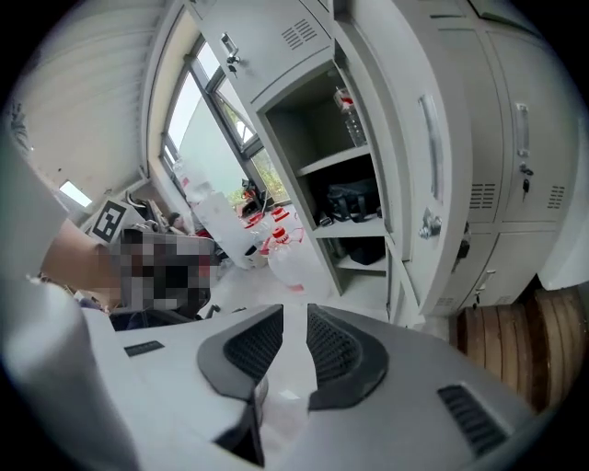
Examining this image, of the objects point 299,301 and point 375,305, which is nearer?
point 375,305

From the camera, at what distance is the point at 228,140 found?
120.0 centimetres

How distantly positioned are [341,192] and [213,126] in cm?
180.1

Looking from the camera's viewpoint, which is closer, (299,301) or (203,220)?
(299,301)

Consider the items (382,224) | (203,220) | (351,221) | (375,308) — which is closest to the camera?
(382,224)

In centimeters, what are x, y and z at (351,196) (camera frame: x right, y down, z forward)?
(16.7, -12.2, 39.3)

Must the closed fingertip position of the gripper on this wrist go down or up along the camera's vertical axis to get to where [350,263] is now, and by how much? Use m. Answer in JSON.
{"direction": "down", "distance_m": 0.071}

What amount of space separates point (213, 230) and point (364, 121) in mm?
1474

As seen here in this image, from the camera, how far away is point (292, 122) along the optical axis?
1.357 ft

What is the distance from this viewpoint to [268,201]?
1.442 meters

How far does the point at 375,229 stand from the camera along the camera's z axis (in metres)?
0.373

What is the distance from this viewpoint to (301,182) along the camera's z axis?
1.470ft

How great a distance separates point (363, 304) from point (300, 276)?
1.159 ft

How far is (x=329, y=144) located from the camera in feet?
1.957

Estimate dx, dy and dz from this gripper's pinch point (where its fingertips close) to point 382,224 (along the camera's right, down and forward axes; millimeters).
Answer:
(261, -88, 262)

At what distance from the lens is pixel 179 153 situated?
76.76 inches

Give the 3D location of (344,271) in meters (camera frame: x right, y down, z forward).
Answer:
(0.279, 0.198, 0.753)

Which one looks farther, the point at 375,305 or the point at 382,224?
the point at 375,305

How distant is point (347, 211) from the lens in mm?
420

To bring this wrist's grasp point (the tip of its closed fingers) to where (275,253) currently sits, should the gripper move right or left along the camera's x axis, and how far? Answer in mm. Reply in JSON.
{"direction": "left", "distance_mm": 89}

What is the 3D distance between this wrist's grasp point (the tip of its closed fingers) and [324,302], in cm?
72.7

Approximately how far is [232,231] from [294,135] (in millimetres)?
1149

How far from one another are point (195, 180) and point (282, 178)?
46.96 inches

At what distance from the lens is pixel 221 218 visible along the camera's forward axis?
1264 millimetres

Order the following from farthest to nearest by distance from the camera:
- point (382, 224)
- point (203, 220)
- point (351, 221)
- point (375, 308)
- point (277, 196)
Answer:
point (277, 196) → point (203, 220) → point (375, 308) → point (351, 221) → point (382, 224)

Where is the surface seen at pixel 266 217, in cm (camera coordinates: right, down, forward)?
(-27.7, -18.5, 130.6)

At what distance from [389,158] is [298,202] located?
296mm
